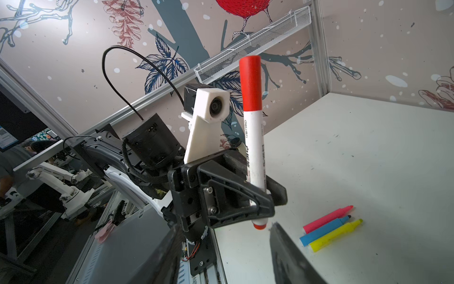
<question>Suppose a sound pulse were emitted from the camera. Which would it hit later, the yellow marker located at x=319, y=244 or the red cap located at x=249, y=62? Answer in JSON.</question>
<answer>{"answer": "the yellow marker"}</answer>
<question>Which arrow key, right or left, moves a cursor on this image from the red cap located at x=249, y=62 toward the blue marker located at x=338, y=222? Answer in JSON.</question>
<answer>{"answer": "right"}</answer>
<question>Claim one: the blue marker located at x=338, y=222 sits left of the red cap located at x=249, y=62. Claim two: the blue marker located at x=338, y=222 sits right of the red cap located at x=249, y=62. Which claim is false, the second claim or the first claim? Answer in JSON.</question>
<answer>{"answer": "the first claim"}</answer>
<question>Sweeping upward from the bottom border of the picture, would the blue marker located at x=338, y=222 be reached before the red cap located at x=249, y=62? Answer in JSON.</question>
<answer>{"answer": "yes"}</answer>
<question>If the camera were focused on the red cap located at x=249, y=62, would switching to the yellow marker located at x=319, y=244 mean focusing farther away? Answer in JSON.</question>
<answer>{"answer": "yes"}</answer>
